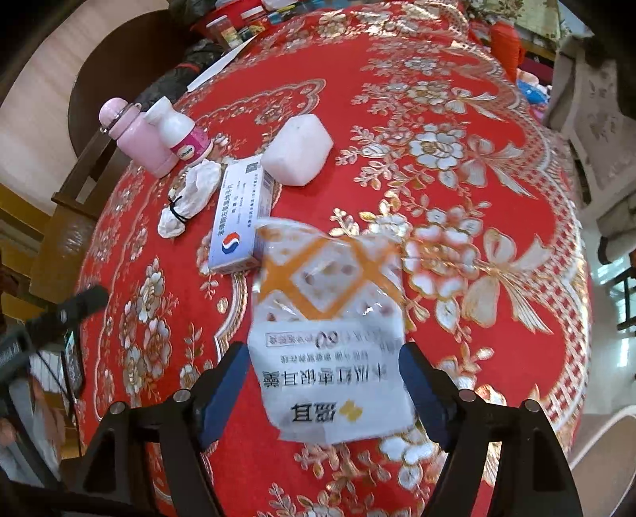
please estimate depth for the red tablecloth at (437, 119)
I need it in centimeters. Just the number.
18
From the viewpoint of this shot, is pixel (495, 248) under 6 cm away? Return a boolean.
False
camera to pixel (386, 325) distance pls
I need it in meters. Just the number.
0.12
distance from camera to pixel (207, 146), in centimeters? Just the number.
26
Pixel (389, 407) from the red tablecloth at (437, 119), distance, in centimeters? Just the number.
24
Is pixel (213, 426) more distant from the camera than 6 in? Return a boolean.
False
